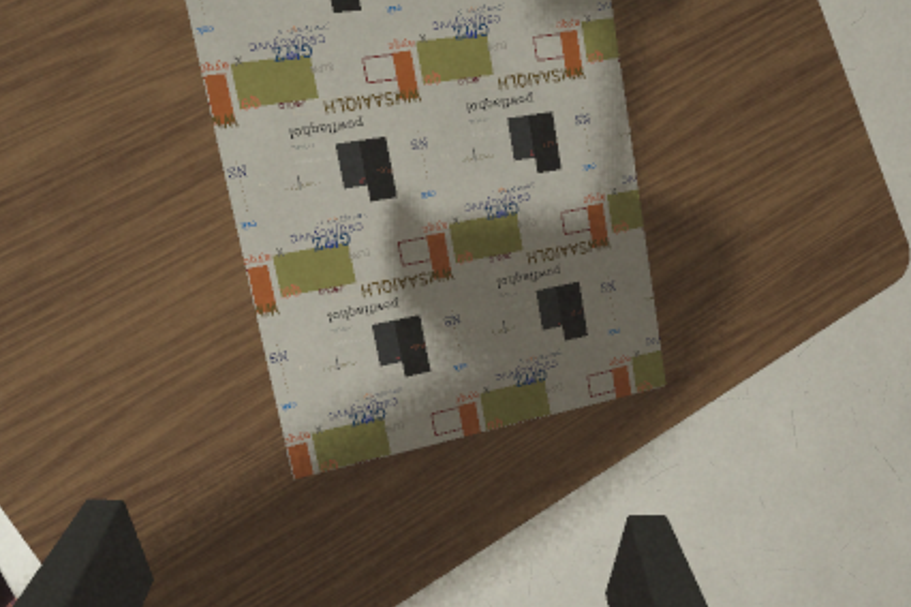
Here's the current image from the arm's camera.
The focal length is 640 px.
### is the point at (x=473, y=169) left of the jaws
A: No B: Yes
A

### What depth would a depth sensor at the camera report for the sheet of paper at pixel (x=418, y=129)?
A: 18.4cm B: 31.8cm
B

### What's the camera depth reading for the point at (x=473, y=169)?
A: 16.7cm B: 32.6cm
B

